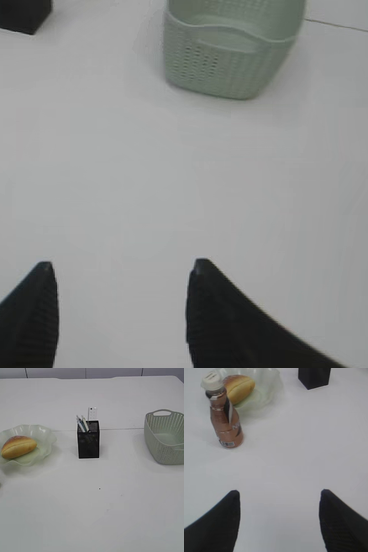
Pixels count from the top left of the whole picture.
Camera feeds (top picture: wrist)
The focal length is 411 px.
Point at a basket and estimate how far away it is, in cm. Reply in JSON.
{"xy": [233, 47], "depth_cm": 45.0}
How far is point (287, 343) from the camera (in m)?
0.076
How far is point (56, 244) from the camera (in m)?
0.375
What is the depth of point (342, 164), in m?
0.451
